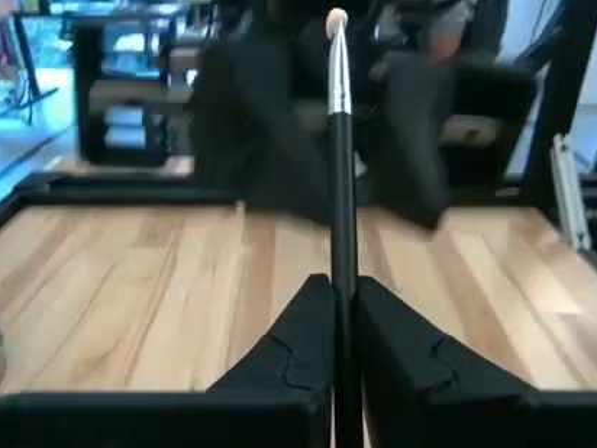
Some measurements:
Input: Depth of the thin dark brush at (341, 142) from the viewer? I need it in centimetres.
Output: 11.0 cm
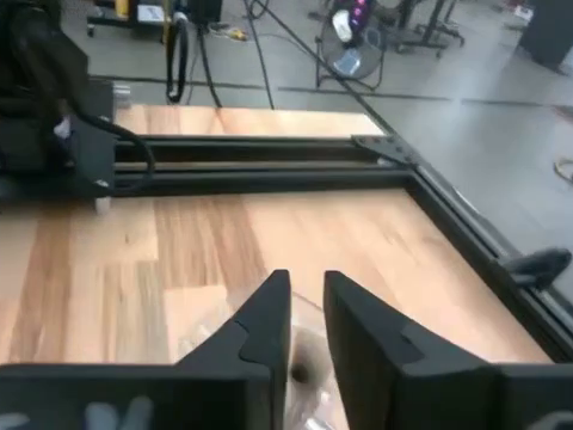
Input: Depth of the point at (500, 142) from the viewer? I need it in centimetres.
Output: 288.4 cm
